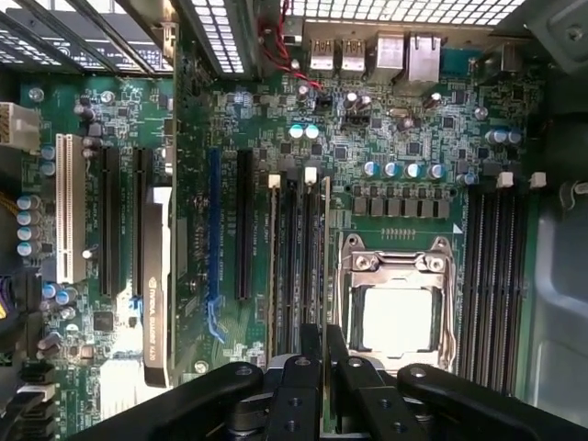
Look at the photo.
<question>What's the distance to the big green motherboard at pixel (405, 119) from the camera position, in cm?</question>
<answer>21.2</answer>
<question>For this image, determine the depth of the spot at (113, 304). (Unit: cm)</question>
<answer>22.4</answer>
<question>Which one is deeper in the image, the spot at (440, 266) or the spot at (37, 19)?</question>
<answer>spot at (440, 266)</answer>
<question>dist the spot at (507, 315) to the big green motherboard at pixel (405, 119), in cm?</question>
<answer>14.2</answer>
<question>More than 9 centimeters between the camera and the spot at (338, 42)?</question>
<answer>yes</answer>
